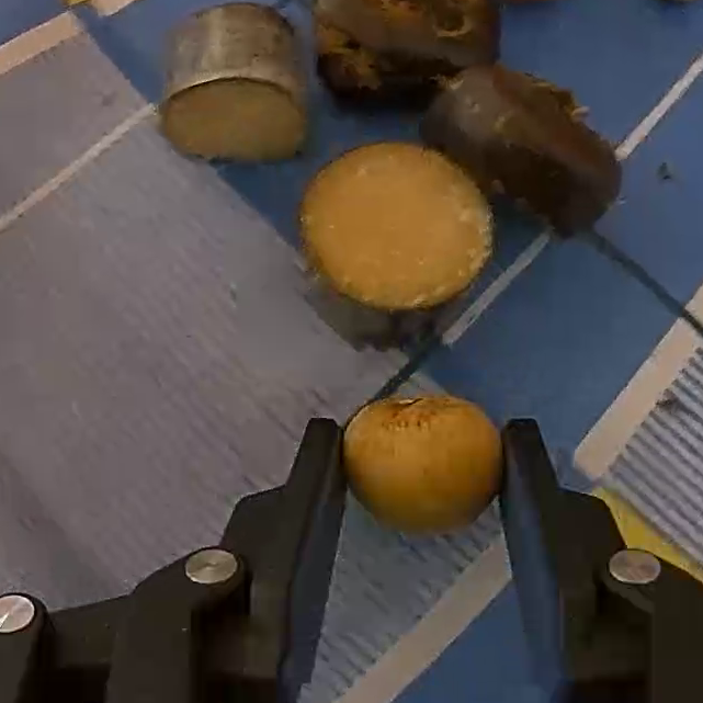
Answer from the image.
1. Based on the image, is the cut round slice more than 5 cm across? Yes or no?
no
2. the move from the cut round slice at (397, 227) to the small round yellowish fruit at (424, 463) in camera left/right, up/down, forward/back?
right by 0 cm, then down by 4 cm, then back by 2 cm
